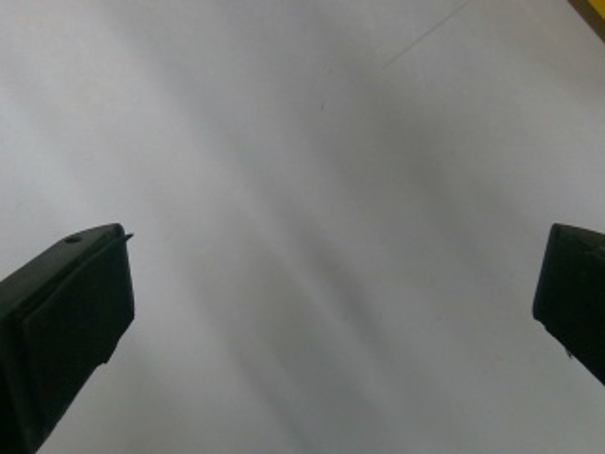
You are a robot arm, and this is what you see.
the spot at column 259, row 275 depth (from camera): 6 inches
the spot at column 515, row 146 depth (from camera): 6 inches
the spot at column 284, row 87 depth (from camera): 6 inches
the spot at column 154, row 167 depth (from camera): 6 inches
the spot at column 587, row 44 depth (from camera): 6 inches
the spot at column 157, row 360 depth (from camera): 6 inches
